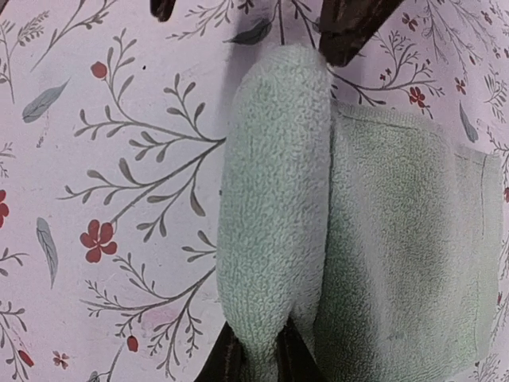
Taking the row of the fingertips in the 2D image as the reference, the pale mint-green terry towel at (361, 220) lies above it.
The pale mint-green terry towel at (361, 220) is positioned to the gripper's right.
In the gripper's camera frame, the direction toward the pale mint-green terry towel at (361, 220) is up.
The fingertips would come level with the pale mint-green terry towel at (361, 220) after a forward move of 26 millimeters.
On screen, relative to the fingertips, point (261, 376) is lower.
